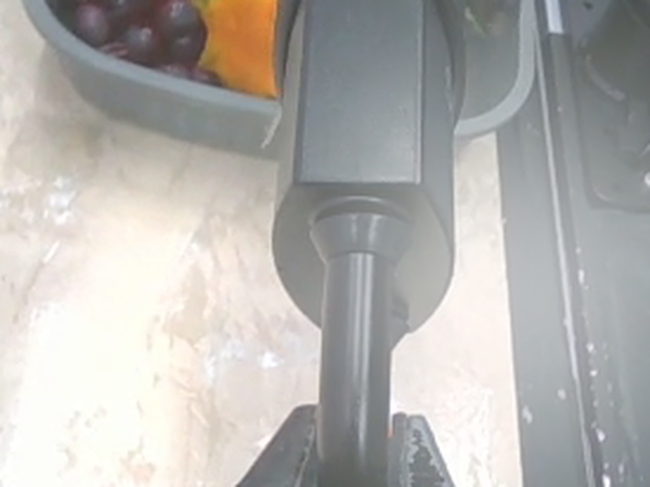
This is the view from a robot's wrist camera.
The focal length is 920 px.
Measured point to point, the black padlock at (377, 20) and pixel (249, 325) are 0.33 m apart.
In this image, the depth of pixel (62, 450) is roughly 0.39 m.
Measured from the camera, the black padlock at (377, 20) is 0.12 m away.
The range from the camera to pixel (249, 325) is 0.44 m.
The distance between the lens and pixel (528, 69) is 0.47 m.
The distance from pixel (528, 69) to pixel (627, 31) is 0.08 m.
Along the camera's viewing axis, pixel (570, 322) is 0.48 m out.
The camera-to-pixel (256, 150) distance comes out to 0.47 m.
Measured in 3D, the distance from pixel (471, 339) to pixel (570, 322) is 0.06 m.
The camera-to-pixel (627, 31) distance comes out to 0.51 m.
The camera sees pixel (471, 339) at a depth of 0.46 m.
